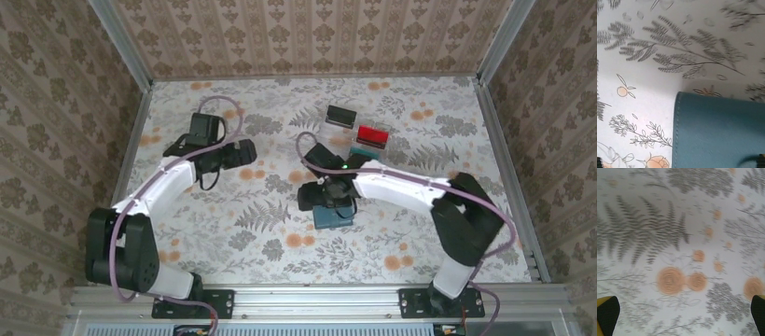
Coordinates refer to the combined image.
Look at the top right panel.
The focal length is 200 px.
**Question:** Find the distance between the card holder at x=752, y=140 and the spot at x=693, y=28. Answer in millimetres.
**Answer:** approx 79 mm

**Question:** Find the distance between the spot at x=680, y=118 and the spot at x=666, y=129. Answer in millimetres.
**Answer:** approx 32 mm

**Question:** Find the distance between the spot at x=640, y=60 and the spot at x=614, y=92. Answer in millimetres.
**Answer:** approx 34 mm

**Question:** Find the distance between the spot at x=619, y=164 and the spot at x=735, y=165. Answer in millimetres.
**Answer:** approx 98 mm

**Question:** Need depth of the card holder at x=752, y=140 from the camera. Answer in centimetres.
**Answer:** The camera is 11.5 cm from the card holder at x=752, y=140.

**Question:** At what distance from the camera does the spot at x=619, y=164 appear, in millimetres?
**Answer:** 165 mm.

